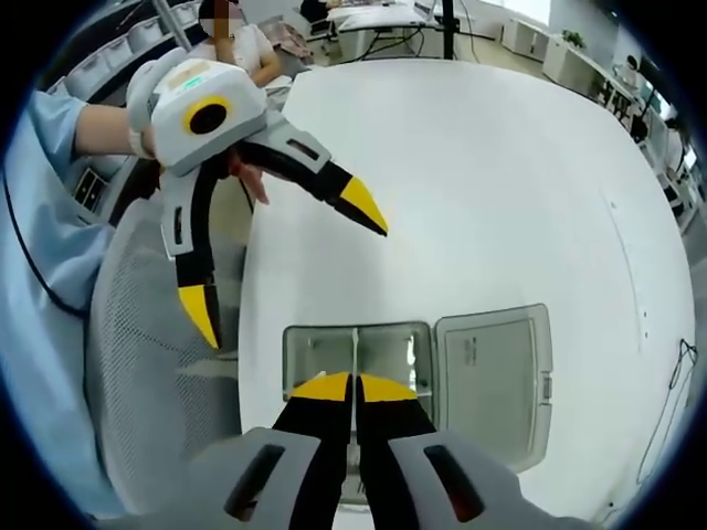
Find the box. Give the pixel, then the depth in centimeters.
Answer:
(315, 348), 21.3 centimeters

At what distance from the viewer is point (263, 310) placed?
236 millimetres

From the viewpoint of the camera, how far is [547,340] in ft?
0.49

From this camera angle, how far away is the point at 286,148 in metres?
0.14

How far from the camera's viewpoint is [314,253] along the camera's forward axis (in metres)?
0.25

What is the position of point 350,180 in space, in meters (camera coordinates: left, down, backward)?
(0.003, -0.064, -0.158)

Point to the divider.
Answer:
(354,351)

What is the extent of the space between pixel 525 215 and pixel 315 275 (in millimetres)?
257

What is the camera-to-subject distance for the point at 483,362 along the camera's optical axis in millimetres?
160

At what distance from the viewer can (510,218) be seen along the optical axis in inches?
8.82

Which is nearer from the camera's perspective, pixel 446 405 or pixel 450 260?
pixel 446 405

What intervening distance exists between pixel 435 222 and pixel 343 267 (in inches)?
4.35

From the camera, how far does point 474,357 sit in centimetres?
16.3

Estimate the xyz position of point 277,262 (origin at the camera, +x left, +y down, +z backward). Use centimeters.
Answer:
(8.6, -0.9, -25.3)

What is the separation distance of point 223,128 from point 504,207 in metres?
0.29

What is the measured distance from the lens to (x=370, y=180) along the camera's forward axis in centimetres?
26.9

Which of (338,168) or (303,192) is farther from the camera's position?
(303,192)

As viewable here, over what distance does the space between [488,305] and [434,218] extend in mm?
109

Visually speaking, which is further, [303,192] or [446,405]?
[303,192]

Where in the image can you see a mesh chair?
[155, 364]
